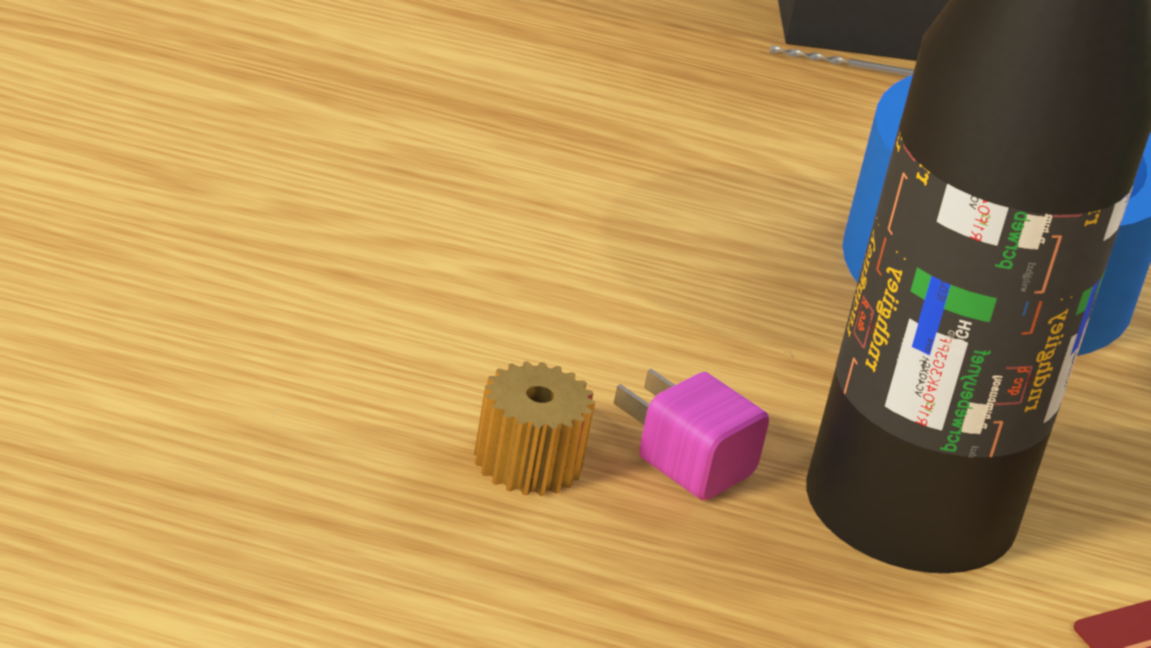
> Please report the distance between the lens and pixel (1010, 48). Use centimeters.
58.3 centimetres
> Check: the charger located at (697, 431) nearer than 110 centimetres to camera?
Yep
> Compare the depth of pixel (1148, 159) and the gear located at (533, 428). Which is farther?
Pixel (1148, 159)
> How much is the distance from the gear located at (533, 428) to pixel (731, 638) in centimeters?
7.6 centimetres
